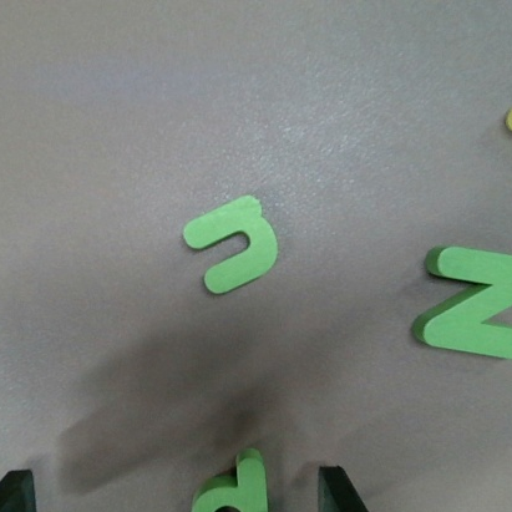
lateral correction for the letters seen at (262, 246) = right
